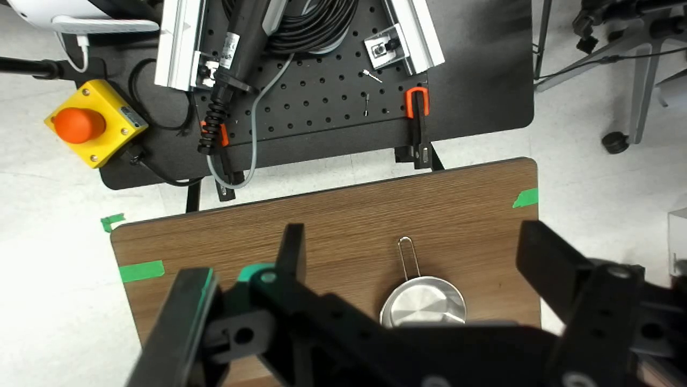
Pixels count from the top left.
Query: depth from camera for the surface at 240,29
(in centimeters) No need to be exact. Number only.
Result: 43
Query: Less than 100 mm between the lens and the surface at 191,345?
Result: yep
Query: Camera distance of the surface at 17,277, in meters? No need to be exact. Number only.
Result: 1.24
